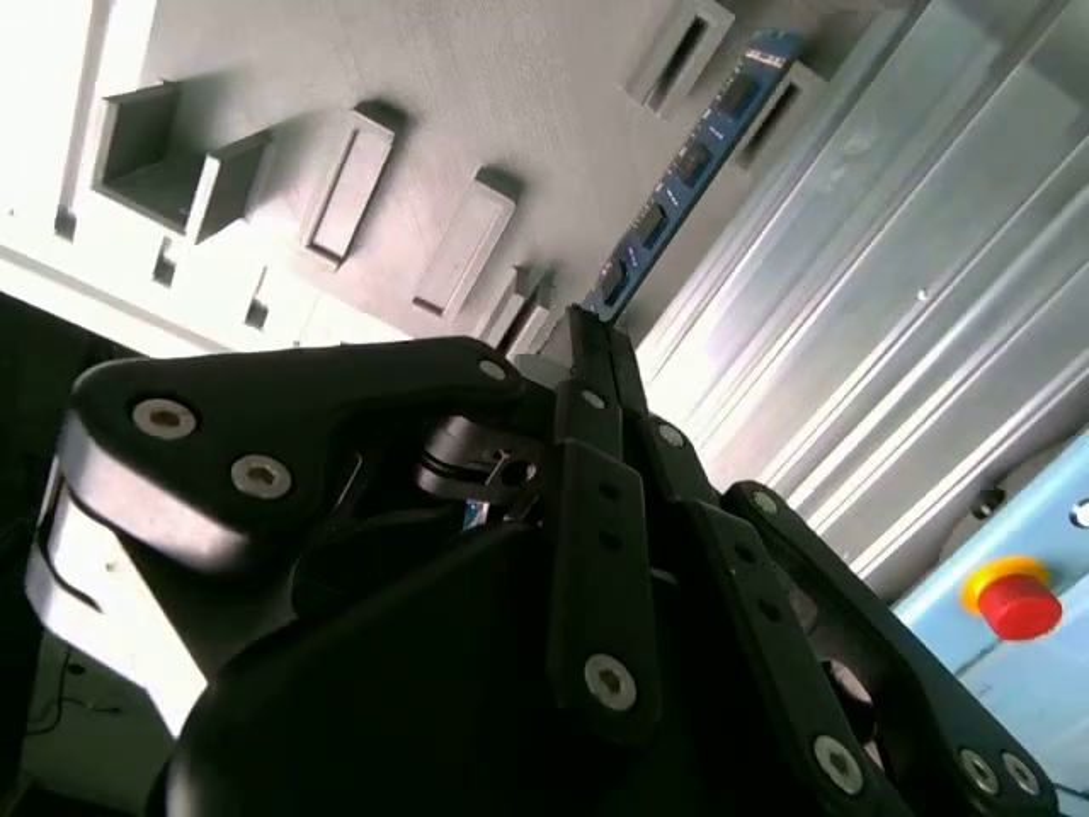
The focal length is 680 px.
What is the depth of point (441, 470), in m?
0.113
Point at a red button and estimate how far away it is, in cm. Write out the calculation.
Pixel: (1018, 608)
Edge pixels: (1001, 578), (1039, 636)
Span in pixels = √((1039 - 1001)² + (636 - 578)²) = 69 px
True span ≈ 2.8 cm
Distance from the camera = focal length × true span / span in pixels = 680 × 2.8 / 69 = 27.6 cm
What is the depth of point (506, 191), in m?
0.249
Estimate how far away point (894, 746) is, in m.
0.092
